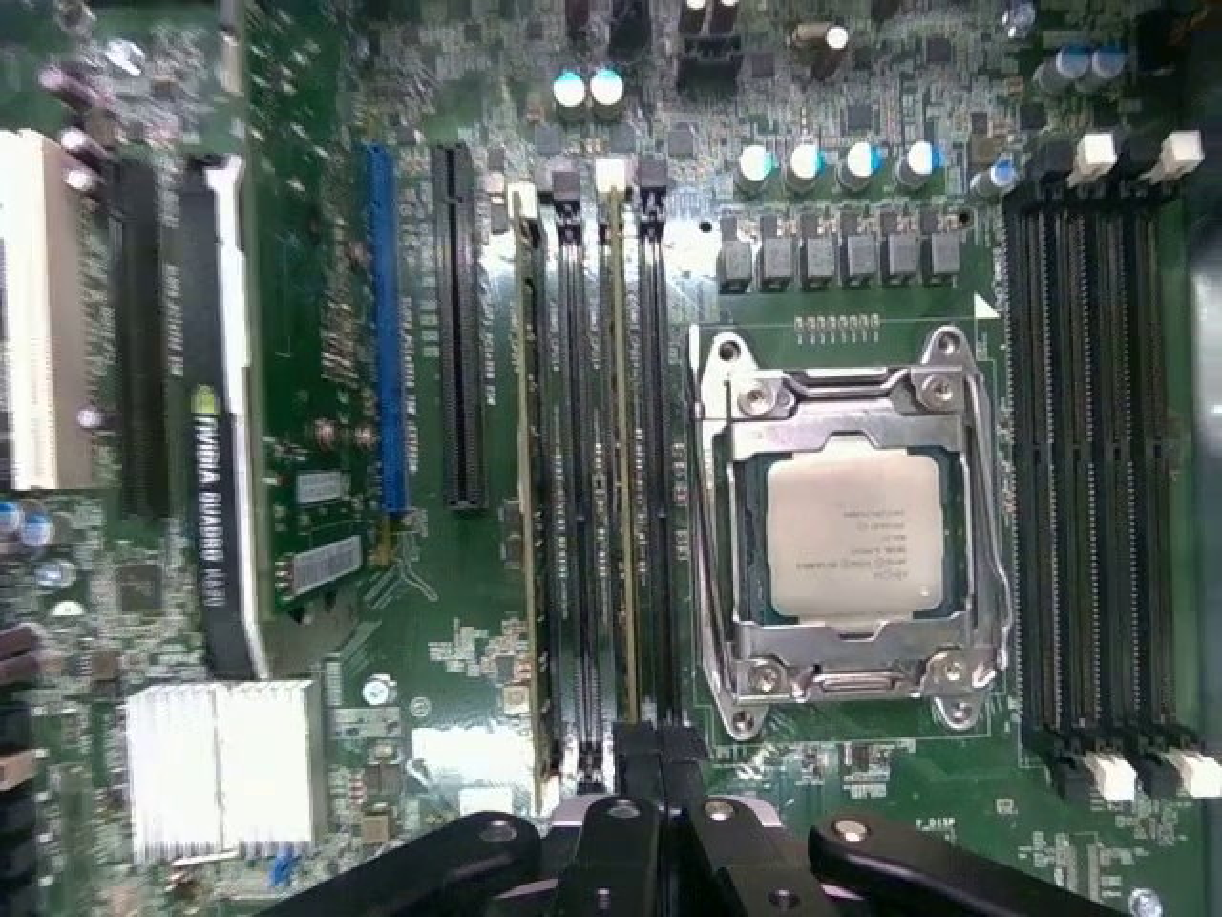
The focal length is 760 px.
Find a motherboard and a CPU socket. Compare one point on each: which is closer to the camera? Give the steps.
Motherboard: at (312, 409), depth ≈ 14.3 cm
CPU socket: at (846, 507), depth ≈ 18.6 cm
Comparison: 14.3 < 18.6
Closer: motherboard
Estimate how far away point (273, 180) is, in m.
0.130
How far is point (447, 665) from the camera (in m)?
0.194
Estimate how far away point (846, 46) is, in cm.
18.3
